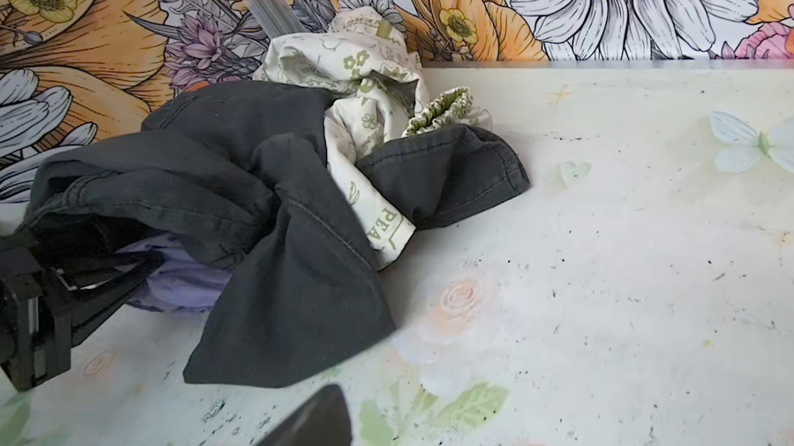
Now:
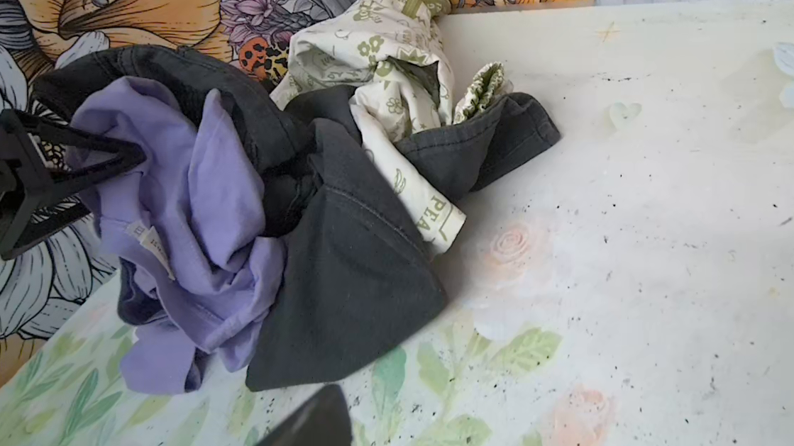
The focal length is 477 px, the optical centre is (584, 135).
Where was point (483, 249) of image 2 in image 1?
[433, 303]
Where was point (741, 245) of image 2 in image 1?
[679, 300]
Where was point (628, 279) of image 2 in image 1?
[574, 333]
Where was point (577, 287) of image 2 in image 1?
[525, 341]
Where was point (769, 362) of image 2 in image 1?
[703, 411]
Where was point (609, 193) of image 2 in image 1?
[559, 249]
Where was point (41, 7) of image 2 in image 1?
out of view
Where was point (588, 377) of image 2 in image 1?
[533, 431]
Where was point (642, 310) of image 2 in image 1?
[587, 363]
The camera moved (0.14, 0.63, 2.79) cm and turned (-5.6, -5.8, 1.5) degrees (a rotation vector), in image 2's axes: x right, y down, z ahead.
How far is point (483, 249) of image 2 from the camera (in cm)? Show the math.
Match in image 1: (433, 303)
Lens distortion: small, but non-square pixels can throw off triangulation
Depth by eye ~ 41.3 cm
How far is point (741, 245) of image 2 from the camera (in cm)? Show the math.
Match in image 1: (679, 300)
Lens distortion: small, but non-square pixels can throw off triangulation
Depth by eye ~ 33.6 cm
